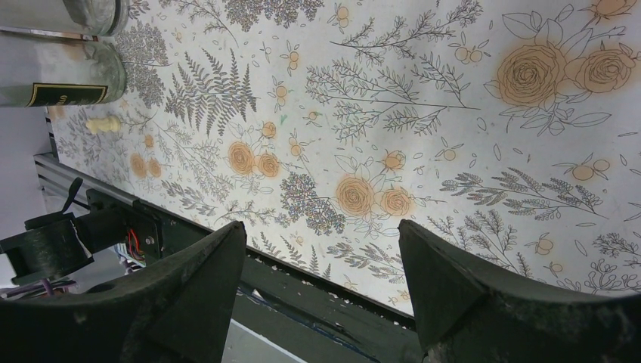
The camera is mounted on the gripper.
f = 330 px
Q1. Distance of the bottle seen at x=59, y=71 from the gripper fingertips, in cm? Number only.
A1. 41

